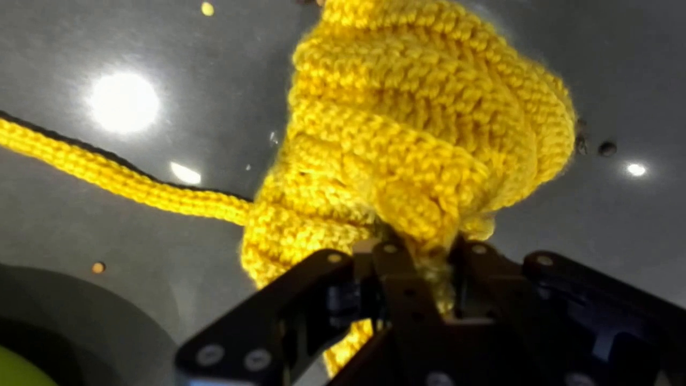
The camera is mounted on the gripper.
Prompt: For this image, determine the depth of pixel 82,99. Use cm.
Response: Maybe 19.1 cm.

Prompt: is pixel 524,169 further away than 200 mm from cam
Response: No.

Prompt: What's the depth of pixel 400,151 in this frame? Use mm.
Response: Maybe 132 mm.

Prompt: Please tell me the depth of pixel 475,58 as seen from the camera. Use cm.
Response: Approximately 13.9 cm.

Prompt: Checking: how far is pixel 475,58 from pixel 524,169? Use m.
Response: I'd say 0.044 m.

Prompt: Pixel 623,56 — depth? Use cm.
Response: I'd say 22.0 cm.

